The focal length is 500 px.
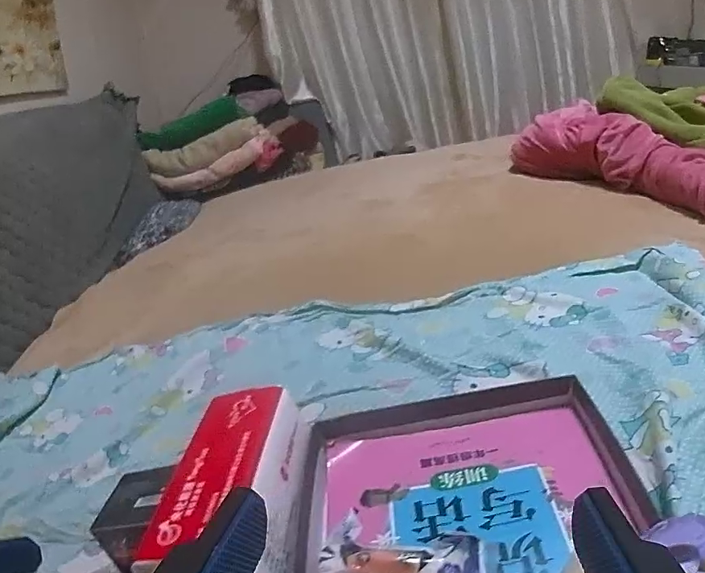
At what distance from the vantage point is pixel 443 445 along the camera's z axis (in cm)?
37.9

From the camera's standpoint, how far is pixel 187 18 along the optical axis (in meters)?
2.54

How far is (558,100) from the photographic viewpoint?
2.76 m

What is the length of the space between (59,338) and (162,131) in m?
1.30

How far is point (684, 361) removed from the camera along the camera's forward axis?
1.282 feet

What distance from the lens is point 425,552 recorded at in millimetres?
256

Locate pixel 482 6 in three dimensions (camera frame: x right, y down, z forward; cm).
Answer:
(68.9, -168.5, 254.3)

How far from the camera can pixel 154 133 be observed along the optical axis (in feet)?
6.38

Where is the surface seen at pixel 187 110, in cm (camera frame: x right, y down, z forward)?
(-97.7, -104.3, 268.5)

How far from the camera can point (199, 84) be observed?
2667mm

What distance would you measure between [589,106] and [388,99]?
5.821 feet

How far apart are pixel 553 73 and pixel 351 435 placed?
117.04 inches

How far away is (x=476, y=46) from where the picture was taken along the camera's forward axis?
263.8 cm

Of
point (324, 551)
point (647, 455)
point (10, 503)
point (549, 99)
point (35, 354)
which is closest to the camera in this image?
point (324, 551)

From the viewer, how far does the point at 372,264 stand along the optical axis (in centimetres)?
81.4

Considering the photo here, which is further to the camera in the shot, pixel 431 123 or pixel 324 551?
pixel 431 123

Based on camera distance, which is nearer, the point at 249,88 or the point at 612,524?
the point at 612,524

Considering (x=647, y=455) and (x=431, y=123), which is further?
(x=431, y=123)

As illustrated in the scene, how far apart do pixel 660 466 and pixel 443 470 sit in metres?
0.16

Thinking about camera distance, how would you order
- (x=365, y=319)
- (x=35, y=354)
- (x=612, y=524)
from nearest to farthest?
1. (x=612, y=524)
2. (x=365, y=319)
3. (x=35, y=354)

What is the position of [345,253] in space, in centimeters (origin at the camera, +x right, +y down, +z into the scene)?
(-1.3, -5.8, 88.9)

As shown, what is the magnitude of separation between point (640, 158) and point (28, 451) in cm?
114.7

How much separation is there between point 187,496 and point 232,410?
3.66 inches
